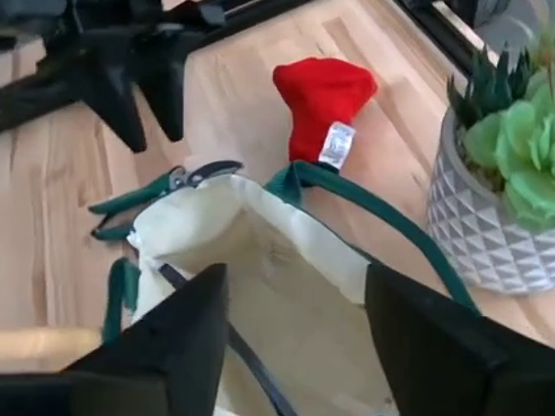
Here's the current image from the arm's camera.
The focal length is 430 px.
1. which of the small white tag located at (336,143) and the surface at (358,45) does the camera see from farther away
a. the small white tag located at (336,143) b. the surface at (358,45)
b
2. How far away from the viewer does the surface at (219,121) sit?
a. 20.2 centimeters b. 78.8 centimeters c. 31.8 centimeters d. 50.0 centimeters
d
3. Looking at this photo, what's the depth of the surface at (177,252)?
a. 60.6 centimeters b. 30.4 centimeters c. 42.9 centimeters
b
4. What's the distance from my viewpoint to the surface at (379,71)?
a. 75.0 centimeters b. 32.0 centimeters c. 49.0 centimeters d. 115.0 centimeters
c
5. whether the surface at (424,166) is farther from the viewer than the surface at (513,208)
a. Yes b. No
a
